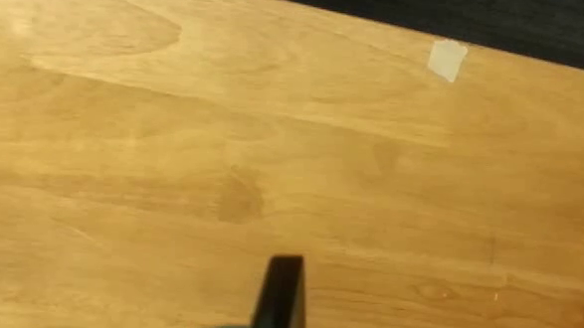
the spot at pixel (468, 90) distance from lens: 483 mm
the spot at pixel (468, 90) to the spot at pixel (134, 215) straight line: 232 mm
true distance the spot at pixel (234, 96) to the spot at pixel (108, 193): 99 mm
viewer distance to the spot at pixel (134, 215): 476 mm
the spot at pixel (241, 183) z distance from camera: 479 mm
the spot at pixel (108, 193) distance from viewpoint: 472 mm
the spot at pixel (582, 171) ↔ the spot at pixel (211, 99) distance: 261 mm
